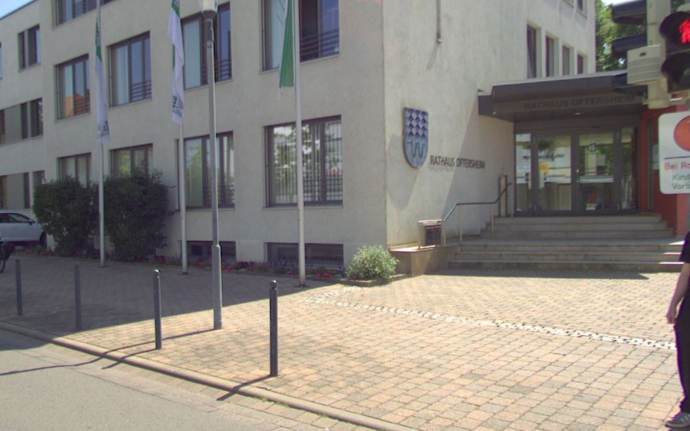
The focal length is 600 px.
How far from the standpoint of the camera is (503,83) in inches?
595

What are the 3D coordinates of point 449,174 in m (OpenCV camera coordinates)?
(2.45, -0.98, 15.09)

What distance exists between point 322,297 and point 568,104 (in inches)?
358

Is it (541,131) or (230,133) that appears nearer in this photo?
(230,133)

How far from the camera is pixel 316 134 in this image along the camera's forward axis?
14.2 m

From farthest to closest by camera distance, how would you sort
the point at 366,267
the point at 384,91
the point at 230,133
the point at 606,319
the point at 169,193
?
the point at 169,193 > the point at 230,133 > the point at 384,91 > the point at 366,267 > the point at 606,319

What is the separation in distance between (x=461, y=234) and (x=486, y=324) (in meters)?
6.44

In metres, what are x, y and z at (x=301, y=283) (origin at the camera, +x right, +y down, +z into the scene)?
(-0.88, 1.30, 11.88)

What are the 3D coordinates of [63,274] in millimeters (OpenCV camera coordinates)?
(-7130, 1466, 14367)

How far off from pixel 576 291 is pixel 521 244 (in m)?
3.68

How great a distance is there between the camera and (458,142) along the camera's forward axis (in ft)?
51.0

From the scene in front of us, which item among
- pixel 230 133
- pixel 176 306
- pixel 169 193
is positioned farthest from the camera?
pixel 169 193

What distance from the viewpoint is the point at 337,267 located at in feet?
44.5

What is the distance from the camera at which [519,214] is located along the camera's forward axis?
18.6 metres

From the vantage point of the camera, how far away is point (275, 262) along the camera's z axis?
14651 mm

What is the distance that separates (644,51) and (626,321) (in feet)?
14.8

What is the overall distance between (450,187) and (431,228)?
2240 mm

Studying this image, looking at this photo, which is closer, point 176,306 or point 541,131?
point 176,306

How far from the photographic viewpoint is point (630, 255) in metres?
13.5

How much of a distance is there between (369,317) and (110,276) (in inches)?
309

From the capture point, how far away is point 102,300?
408 inches

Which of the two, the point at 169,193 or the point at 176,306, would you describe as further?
the point at 169,193

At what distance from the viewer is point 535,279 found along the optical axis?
12.3 meters
